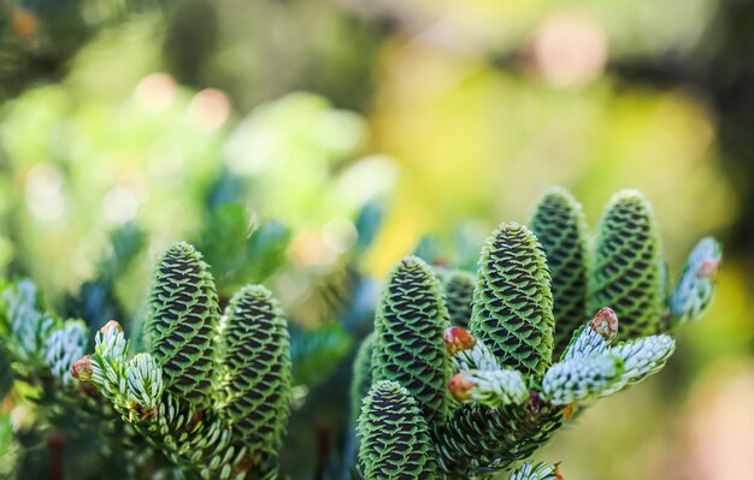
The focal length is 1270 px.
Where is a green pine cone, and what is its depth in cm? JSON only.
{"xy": [257, 372], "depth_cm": 41.1}
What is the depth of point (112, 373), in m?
0.38
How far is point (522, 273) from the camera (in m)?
0.39
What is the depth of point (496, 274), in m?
0.39
